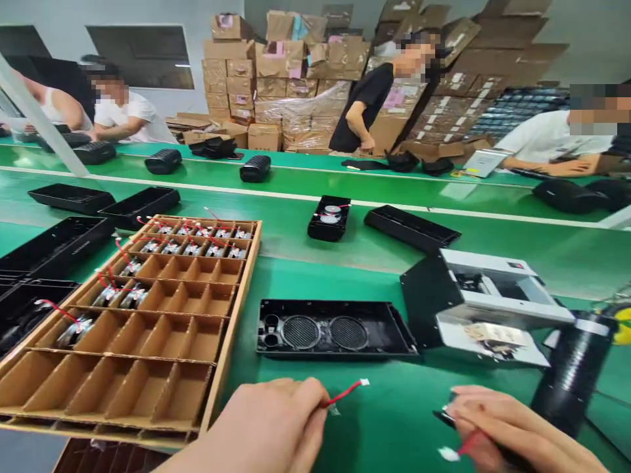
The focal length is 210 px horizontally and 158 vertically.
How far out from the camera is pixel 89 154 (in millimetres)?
829

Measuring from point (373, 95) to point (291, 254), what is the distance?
4.776 ft

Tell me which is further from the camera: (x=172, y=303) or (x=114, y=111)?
(x=114, y=111)

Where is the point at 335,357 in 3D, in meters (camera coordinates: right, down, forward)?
(0.029, 0.253, 0.338)

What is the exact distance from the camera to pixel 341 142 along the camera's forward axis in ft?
5.56

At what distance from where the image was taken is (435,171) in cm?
128.4

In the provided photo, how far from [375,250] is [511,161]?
1.41m

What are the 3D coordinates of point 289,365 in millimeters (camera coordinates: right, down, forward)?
(-42, 273, 325)

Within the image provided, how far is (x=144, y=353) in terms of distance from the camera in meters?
0.23

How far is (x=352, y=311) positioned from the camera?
406mm

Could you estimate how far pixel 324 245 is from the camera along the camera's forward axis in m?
0.61

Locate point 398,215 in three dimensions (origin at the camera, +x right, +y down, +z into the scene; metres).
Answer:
(0.250, -0.089, 0.713)

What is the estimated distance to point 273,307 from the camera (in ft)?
1.23

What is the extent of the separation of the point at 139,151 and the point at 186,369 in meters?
1.95

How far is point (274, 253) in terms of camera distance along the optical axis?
523 mm

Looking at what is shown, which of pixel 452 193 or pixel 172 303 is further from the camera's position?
pixel 452 193

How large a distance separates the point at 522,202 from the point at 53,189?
6.825 feet

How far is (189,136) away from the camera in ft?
9.15

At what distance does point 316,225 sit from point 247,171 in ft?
1.68

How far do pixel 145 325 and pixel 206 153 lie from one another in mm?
1181
